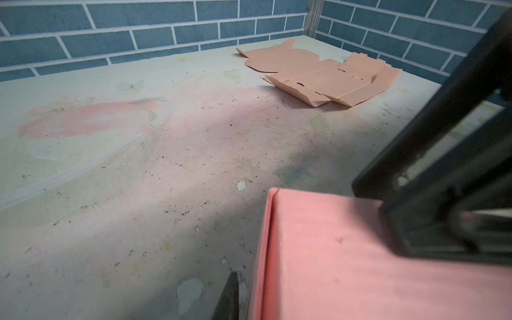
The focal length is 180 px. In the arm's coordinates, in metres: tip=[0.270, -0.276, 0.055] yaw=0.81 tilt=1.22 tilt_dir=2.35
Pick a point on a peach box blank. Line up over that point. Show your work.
Peach box blank: pixel (328, 271)
Going straight down, the gripper lands at: (247, 279)
Error right in the image ≈ 0.018 m
Error up in the image ≈ -0.012 m (measured parallel to the ground, though from here the point appears above the landing spot)
Image right, in the arm's axes = (cos(yaw), sin(yaw)) = (cos(0.81), sin(0.81)) = (0.689, 0.724)
Image up, in the arm's axes = (-sin(yaw), cos(yaw)) = (-0.724, 0.689)
Move = error right · image right + error up · image up = 0.018 · (0.689, 0.724) + (-0.012) · (-0.724, 0.689) = (0.021, 0.005) m
Goal = tip + move = (0.270, -0.276) + (0.021, 0.005) = (0.291, -0.271) m
Length of the move = √(0.021² + 0.005²) = 0.022 m
Lined up to begin with (within 0.02 m)? 0.022 ≥ 0.02, so no
